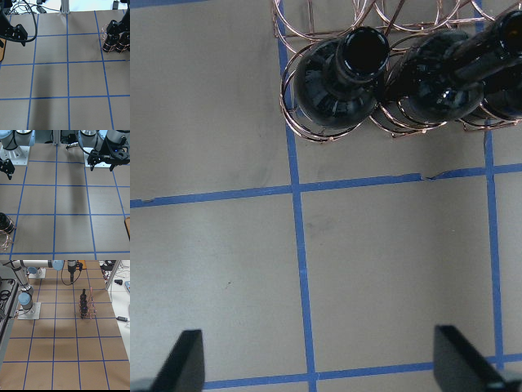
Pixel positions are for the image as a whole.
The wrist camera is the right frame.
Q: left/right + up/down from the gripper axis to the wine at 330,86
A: 0.017 m right and 0.125 m up
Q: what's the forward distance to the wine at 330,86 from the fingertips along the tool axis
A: 0.112 m
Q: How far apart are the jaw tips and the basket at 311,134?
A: 0.321 m
